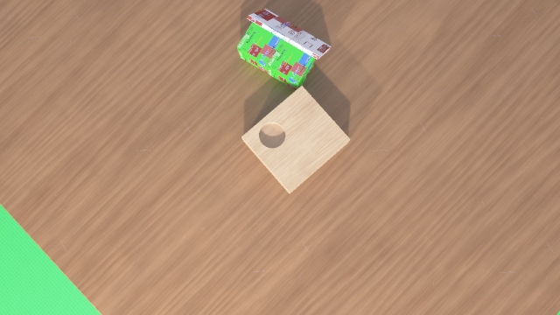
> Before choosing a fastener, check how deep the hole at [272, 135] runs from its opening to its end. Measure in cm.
1.4
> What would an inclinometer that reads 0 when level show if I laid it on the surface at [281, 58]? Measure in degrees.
0
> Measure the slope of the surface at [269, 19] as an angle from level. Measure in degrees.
54
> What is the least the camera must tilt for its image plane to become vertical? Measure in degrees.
82
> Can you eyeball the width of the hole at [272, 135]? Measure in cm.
4.0
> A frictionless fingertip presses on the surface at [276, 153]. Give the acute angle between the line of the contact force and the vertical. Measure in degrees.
0
